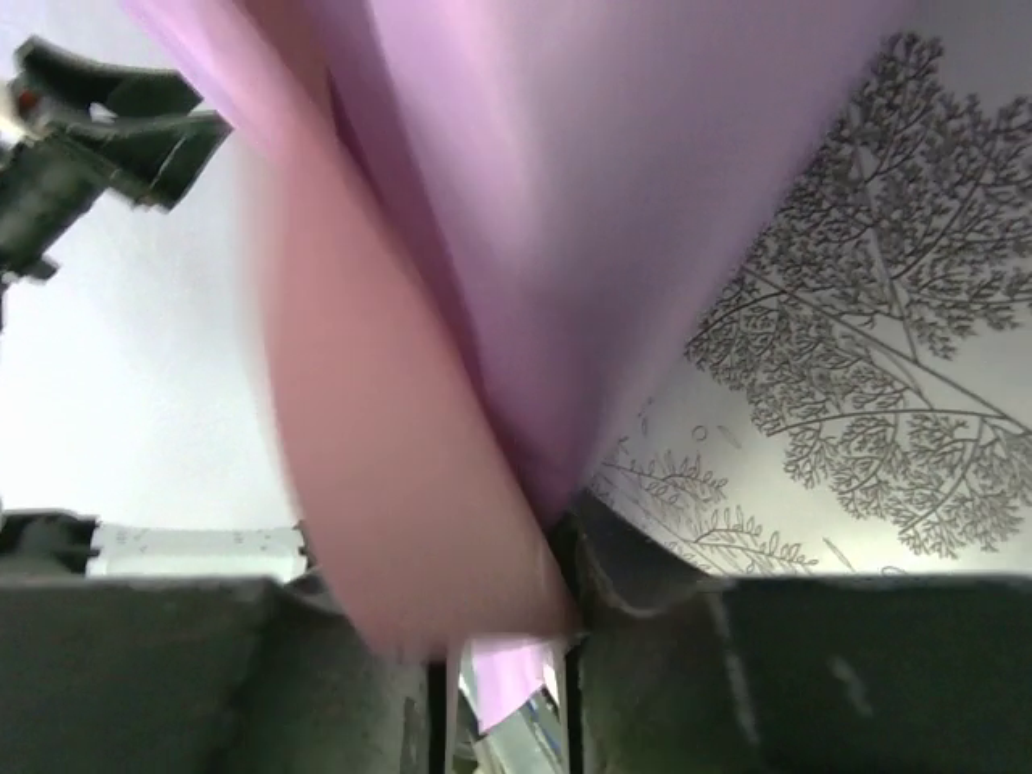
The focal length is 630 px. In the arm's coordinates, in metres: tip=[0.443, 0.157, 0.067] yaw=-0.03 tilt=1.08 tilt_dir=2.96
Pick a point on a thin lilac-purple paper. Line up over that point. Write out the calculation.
Thin lilac-purple paper: pixel (578, 162)
Where the gripper would land: (691, 384)
Error right in the image ≈ 0.007 m (as if seen from straight overhead; perspective puts the point's pixel left of the landing spot)
Error up in the image ≈ 0.074 m
Image right, in the arm's axes = (cos(yaw), sin(yaw)) = (cos(-0.03), sin(-0.03)) = (1.000, -0.030)
Image up, in the arm's axes = (-sin(yaw), cos(yaw)) = (0.030, 1.000)
Move = error right · image right + error up · image up = 0.007 · (1.000, -0.030) + 0.074 · (0.030, 1.000) = (0.009, 0.074) m
New position = tip + move = (0.443, 0.157) + (0.009, 0.074) = (0.452, 0.231) m
Length of the move = √(0.009² + 0.074²) = 0.075 m
Already lined up (within 0.02 m)? 0.075 ≥ 0.02, so no
